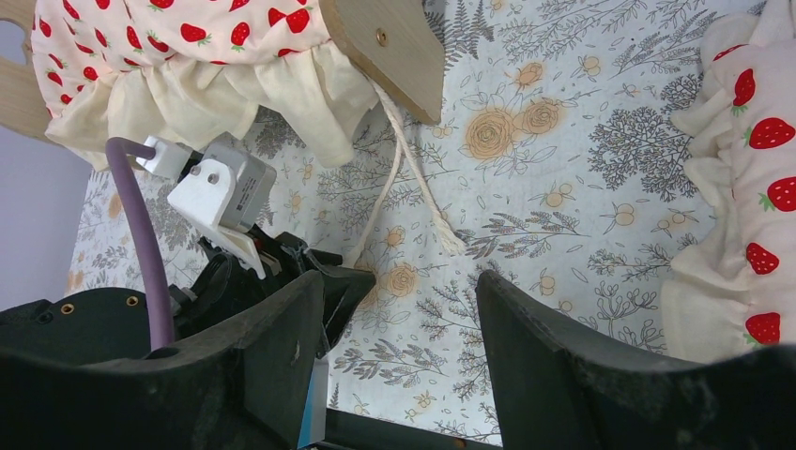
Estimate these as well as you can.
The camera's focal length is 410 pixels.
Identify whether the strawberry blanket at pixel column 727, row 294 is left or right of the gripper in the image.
Right

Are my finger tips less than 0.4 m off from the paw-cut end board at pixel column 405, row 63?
Yes

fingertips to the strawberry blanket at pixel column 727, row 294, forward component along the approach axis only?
About 2.7 cm

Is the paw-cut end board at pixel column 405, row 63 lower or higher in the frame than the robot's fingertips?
Higher

